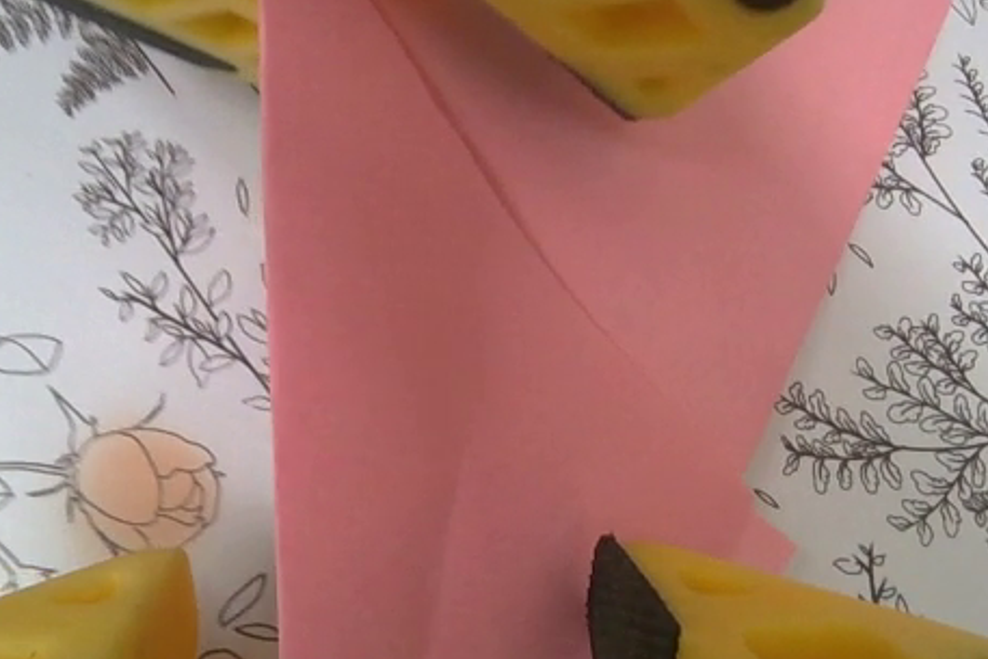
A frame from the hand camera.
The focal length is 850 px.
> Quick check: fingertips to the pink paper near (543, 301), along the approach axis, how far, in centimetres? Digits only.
3.3
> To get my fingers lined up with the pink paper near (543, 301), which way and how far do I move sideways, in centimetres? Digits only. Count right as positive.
2.0
